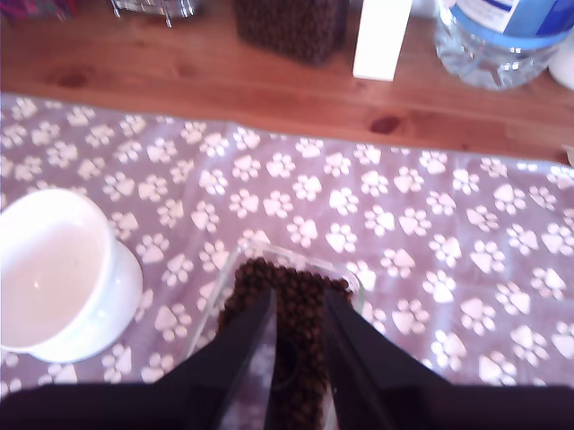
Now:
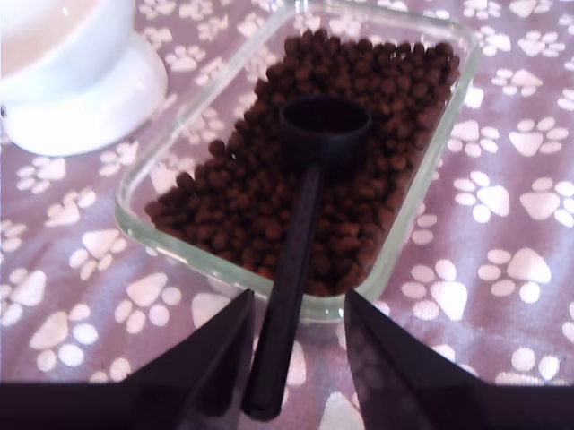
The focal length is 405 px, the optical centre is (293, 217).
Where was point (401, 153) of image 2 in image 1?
[320, 376]
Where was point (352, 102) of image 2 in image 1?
[286, 345]
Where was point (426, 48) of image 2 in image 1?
[331, 280]
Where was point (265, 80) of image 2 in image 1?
[225, 310]
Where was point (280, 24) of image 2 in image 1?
[231, 268]
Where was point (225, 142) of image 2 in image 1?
hidden
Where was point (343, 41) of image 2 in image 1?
[275, 266]
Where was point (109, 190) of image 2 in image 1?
hidden
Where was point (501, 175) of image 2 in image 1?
hidden
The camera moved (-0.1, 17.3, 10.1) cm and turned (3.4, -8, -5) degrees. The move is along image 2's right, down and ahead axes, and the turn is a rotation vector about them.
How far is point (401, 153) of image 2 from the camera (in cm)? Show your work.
Same point in image 1: (320, 376)
Lens distortion: small
Corrected for the turn = (320, 376) rotated by (-3.4, 8, 5) degrees = (363, 412)
Shift in y = 412 - 153 = 259 px
Pixels from centre = 412 - 217 = 195 px
Depth = (focal length * move down - pixels from centre * move ahead) / shift = (405 * 17.3 - 195 * 10.1) / 259 = (7006.5 - 1969.5) / 259 = 5037 / 259 = 19.4 cm
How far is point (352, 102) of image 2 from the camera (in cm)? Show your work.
Same point in image 1: (286, 345)
Lens distortion: small
Corrected for the turn = (286, 345) rotated by (-3.4, 8, 5) degrees = (331, 374)
Shift in y = 374 - 102 = 272 px
Pixels from centre = 374 - 217 = 157 px
Depth = (focal length * move down - pixels from centre * move ahead) / shift = (405 * 17.3 - 157 * 10.1) / 272 = (7006.5 - 1585.7) / 272 = 5420.8 / 272 = 19.9 cm
